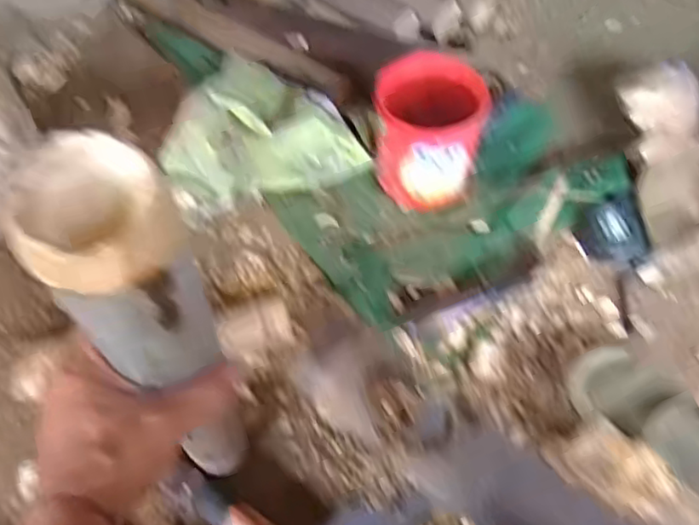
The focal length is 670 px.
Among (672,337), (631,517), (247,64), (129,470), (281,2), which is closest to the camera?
(129,470)

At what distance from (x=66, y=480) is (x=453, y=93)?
2.133 feet

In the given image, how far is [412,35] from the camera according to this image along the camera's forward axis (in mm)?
1061

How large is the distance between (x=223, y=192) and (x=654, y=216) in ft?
1.931

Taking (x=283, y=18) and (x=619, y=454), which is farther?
(x=283, y=18)

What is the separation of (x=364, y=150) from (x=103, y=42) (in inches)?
20.14

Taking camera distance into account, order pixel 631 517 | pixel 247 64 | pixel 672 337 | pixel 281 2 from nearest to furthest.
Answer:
pixel 631 517 < pixel 672 337 < pixel 247 64 < pixel 281 2

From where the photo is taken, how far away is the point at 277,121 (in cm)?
91.2

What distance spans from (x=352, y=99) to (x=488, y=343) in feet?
1.320

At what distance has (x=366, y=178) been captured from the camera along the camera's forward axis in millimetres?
954

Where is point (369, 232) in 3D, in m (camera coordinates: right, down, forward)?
(0.029, -0.041, 0.904)

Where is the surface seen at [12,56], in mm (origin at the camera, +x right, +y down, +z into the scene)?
(-517, -317, 1055)

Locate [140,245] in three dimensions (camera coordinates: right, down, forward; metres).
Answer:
(-0.071, -0.006, 0.230)

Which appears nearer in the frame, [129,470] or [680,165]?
[129,470]

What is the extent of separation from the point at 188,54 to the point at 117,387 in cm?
79.7

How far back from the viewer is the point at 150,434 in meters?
0.351

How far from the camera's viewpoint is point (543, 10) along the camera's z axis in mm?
1133

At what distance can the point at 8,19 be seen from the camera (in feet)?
3.525

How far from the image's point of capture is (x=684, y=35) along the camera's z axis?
1058 millimetres

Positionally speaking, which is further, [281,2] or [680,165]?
[281,2]

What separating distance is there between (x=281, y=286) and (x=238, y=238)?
0.100 meters

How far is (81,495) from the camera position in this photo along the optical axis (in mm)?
323

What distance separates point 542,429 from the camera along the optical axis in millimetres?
776
